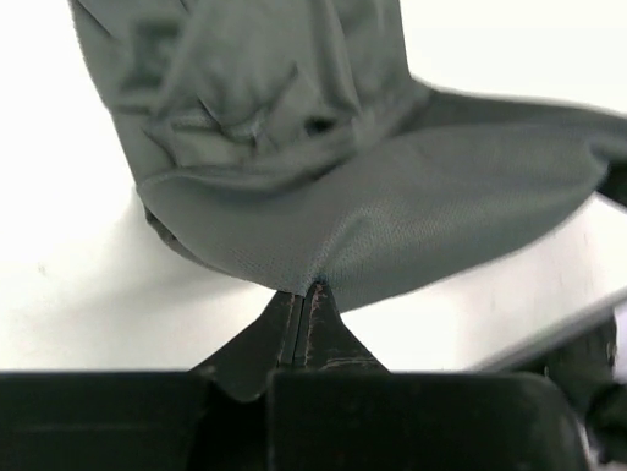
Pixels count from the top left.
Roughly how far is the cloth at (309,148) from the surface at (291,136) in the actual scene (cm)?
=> 1.4 cm or so.
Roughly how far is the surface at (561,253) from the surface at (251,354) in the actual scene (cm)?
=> 46.0 cm or so.
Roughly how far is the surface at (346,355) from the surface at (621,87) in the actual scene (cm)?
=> 49.8 cm or so.
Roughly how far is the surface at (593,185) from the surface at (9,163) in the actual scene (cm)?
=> 28.2 cm or so.
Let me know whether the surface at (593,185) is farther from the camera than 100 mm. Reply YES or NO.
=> YES
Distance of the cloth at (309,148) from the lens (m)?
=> I'd estimate 0.304 m.
